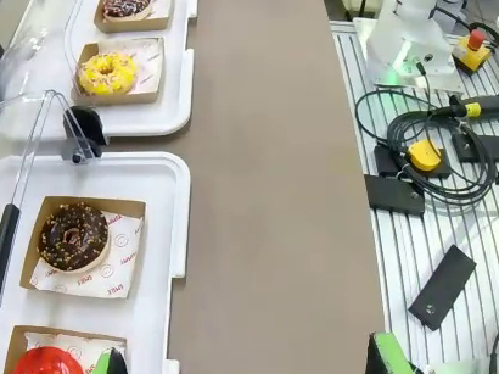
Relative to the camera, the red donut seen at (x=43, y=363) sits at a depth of 45.8 centimeters.
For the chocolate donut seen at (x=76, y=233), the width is 9.2 centimeters.
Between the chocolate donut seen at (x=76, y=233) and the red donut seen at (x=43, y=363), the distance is 16.8 centimeters.
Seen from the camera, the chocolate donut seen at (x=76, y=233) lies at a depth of 53.9 centimeters.
